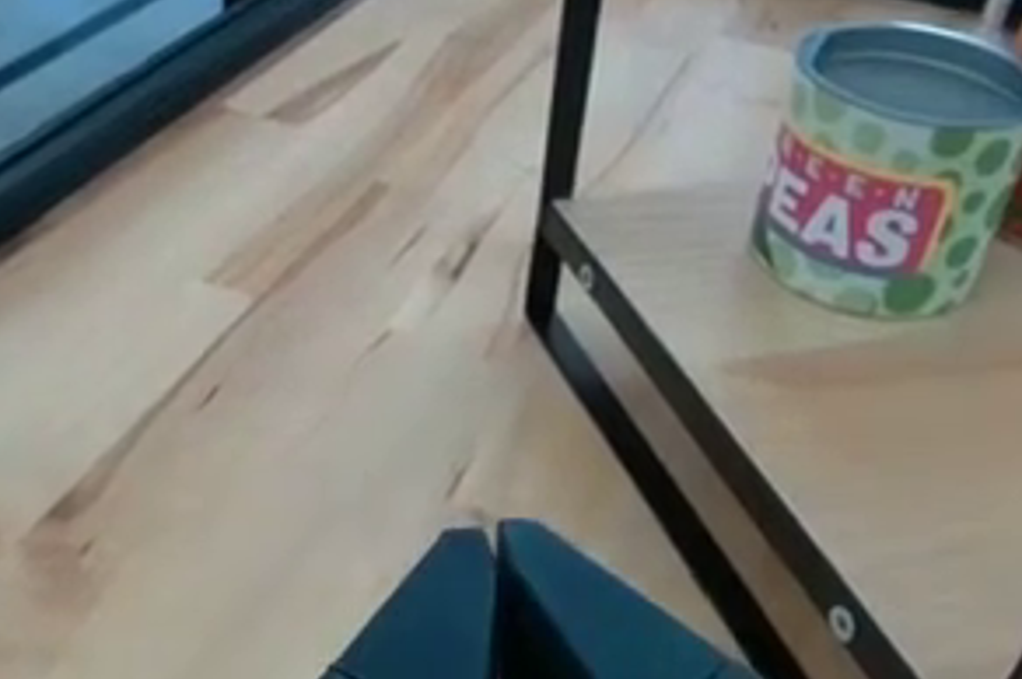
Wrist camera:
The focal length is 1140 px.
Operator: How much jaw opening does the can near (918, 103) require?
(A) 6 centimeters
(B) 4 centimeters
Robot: (A) 6 centimeters
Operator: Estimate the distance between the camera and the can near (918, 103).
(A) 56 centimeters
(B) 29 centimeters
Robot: (B) 29 centimeters
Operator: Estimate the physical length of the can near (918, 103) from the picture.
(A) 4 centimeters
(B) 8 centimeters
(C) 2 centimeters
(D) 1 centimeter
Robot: (B) 8 centimeters
